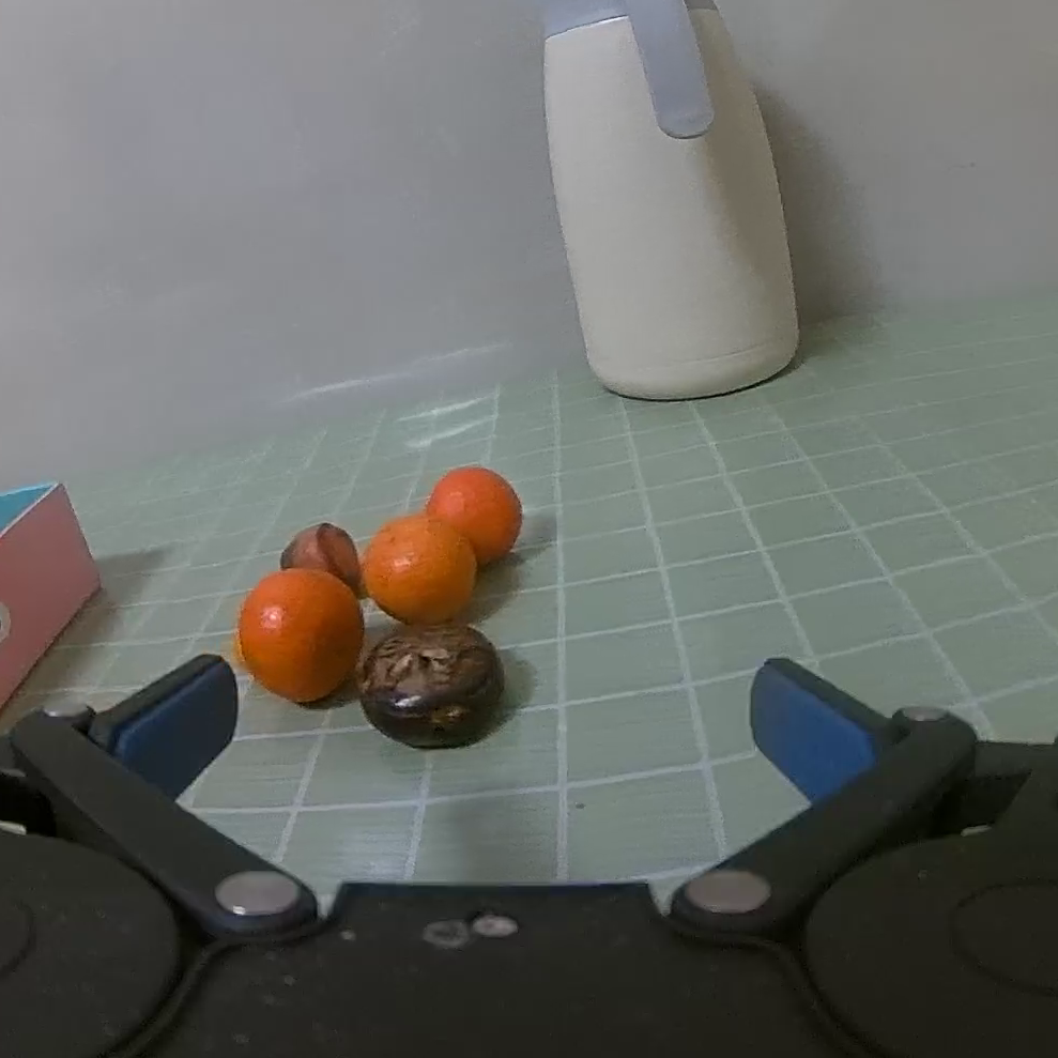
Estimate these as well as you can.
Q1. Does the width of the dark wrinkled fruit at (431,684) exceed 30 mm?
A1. yep

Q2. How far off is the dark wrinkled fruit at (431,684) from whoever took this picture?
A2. Estimated at 8.3 in.

